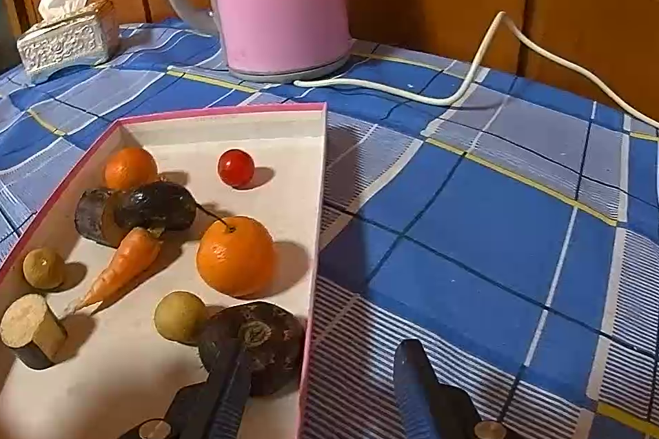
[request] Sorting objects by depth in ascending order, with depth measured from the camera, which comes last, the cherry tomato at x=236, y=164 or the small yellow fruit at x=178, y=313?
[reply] the cherry tomato
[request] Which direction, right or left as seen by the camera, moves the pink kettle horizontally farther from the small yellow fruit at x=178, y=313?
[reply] right
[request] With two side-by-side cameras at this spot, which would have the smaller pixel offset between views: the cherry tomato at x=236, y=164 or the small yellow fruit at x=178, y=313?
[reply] the cherry tomato
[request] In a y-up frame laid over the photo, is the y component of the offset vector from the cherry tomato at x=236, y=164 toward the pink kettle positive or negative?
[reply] positive
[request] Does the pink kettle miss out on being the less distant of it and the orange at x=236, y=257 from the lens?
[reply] yes
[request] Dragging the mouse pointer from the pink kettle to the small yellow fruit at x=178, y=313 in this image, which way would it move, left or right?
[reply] left
